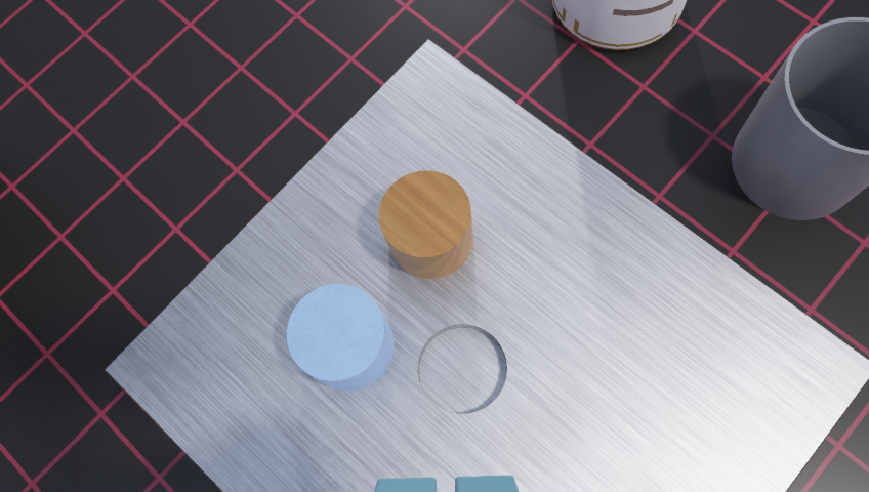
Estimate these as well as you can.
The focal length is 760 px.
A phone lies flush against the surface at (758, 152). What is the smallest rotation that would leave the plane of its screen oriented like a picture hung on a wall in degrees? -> 1
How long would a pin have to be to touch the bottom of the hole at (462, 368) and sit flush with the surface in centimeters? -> 0.6
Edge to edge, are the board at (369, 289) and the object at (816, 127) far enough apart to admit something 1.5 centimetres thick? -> yes
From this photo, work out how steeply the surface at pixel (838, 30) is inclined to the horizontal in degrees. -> 90
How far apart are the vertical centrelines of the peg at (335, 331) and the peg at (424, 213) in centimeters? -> 4.8
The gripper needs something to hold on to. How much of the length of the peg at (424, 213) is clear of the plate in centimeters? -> 2.6
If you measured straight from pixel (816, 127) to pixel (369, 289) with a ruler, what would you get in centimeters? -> 17.6
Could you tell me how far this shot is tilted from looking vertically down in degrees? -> 19
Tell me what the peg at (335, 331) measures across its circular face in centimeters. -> 3.1
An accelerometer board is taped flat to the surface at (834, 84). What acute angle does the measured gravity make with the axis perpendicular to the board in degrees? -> 89
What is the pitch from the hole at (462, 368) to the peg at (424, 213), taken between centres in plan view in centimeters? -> 4.8
